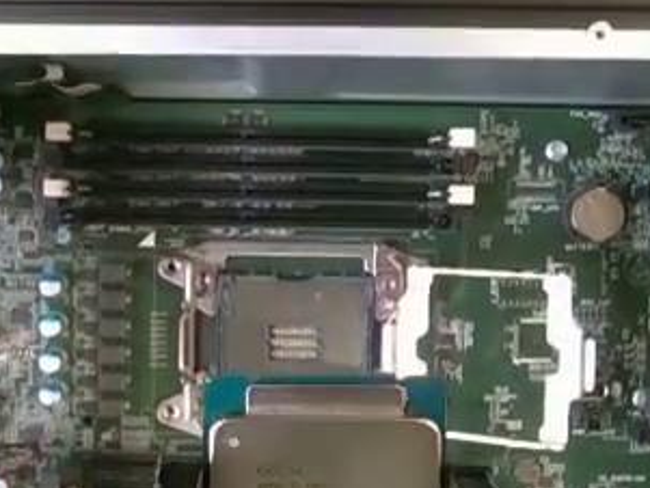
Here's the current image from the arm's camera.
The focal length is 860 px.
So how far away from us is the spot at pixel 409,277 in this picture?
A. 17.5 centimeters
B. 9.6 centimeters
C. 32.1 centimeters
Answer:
C
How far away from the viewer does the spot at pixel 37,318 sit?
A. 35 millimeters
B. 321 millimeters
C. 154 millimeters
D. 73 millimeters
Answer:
B
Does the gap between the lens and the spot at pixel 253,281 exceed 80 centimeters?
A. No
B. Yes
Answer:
A
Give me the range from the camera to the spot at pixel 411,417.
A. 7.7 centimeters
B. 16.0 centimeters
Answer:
B
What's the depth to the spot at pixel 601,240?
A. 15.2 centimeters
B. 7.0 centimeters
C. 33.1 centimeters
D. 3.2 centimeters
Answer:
C
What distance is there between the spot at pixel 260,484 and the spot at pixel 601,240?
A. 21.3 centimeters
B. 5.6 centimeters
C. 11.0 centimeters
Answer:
A
